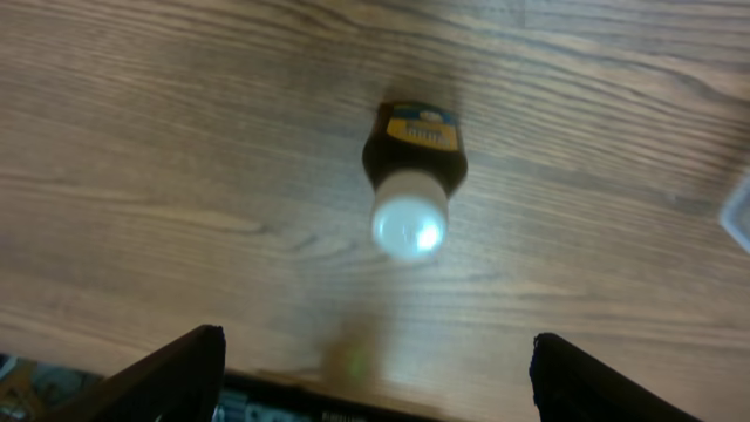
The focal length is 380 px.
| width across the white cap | 28 millimetres |
